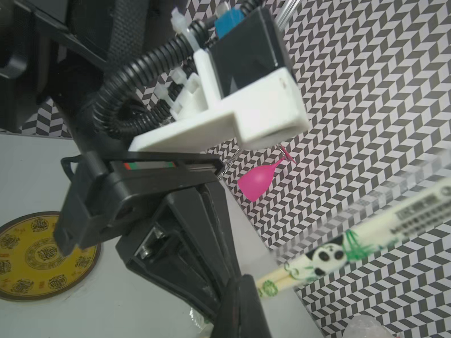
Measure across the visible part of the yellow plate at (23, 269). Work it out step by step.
Actual span ≈ 15.5 cm
Opposite edges: (17, 219), (55, 295)
Span in the image = sqrt((55 - 17)^2 + (295 - 219)^2) = 85 px
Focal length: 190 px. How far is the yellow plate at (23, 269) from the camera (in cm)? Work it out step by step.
Distance from the camera = focal length * actual span / span in the image = 190 * 15.5 / 85 = 34.6 cm
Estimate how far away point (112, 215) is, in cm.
8.8
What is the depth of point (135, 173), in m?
0.089
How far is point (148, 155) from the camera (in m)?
0.099
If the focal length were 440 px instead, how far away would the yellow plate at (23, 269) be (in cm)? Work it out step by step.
Distance from the camera = focal length * actual span / span in the image = 440 * 15.5 / 85 = 80.2 cm
